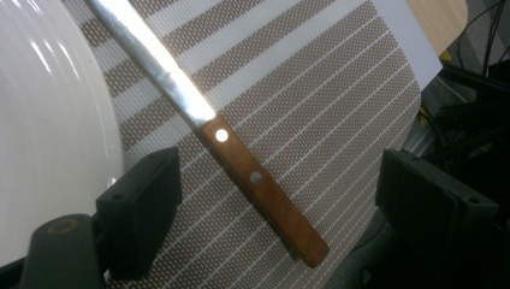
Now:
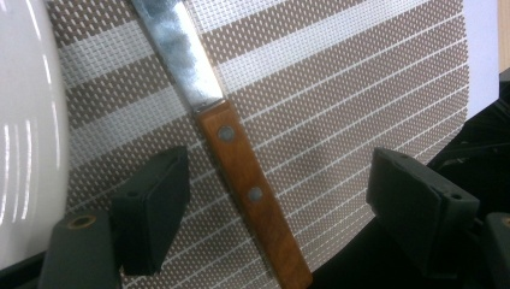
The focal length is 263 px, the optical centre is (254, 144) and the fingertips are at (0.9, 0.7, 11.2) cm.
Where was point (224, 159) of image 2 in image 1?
[226, 157]
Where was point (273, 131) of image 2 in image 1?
[259, 131]
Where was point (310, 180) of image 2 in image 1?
[301, 163]
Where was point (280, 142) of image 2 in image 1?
[267, 138]
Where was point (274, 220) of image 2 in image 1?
[278, 197]
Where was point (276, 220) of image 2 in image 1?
[279, 197]
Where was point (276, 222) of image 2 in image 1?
[279, 198]
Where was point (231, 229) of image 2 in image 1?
[247, 216]
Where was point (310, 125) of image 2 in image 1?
[287, 121]
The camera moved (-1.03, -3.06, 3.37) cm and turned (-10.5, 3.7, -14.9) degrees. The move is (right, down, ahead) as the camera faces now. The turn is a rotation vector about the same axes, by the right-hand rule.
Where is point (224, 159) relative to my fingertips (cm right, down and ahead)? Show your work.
Same point in image 1: (226, 157)
Lens distortion: small
Without the rotation = (226, 157) rotated by (10.5, -3.7, 14.9) degrees = (212, 99)
Disparity in y = 99 − 159 = -60 px
Pixels from centre = 99 − 144 = -45 px
Depth = (focal length × move down − pixels from centre × move ahead) ÷ disparity = (263 × (-3.06) − (-45) × 3.37) ÷ (-60) = (-804.78 − (-151.65)) ÷ (-60) = -653.13 ÷ (-60) = 10.9 cm
Right of the camera = (x − centre x) × depth ÷ focal length = (224 − 254) × 10.9 ÷ 263 = -1.2 cm
Down from the camera = (y − centre y) × depth ÷ focal length = (159 − 144) × 10.9 ÷ 263 = 0.6 cm
Offset = (right, down, depth) − fingertips = (-1.2, 0.6, 10.9) − (0.9, 0.7, 11.2) = (-2.1, -0.1, -0.3) cm
Would closing now pinch that exact spot? maybe
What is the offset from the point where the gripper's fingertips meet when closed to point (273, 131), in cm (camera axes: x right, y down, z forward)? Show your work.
Same point in image 1: (259, 131)
Lens distortion: small
Without the rotation = (259, 131) rotated by (10.5, -3.7, 14.9) degrees = (252, 82)
Disparity in y = 82 − 131 = -49 px
Pixels from centre = 82 − 144 = -62 px
Depth = (focal length × move down − pixels from centre × move ahead) ÷ disparity = (263 × (-3.06) − (-62) × 3.37) ÷ (-49) = (-804.78 − (-208.94)) ÷ (-49) = -595.84 ÷ (-49) = 12.2 cm
Right of the camera = (x − centre x) × depth ÷ focal length = (273 − 254) × 12.2 ÷ 263 = 0.9 cm
Down from the camera = (y − centre y) × depth ÷ focal length = (131 − 144) × 12.2 ÷ 263 = -0.6 cm
Offset = (right, down, depth) − fingertips = (0.9, -0.6, 12.2) − (0.9, 0.7, 11.2) = (0.0, -1.3, 1.0) cm
Would closing now pinch that exact spot? maybe
